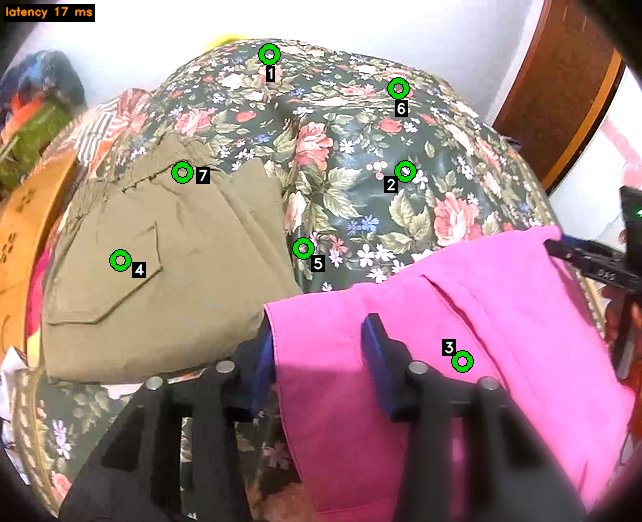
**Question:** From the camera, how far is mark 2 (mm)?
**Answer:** 204

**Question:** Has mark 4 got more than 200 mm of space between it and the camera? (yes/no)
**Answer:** no

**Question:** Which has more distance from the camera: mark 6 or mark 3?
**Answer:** mark 6

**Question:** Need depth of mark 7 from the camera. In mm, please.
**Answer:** 173

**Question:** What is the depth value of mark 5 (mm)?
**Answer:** 170

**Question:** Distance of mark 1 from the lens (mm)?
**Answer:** 345

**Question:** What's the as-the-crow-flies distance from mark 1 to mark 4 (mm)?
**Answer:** 453

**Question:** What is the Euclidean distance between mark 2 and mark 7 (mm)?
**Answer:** 194

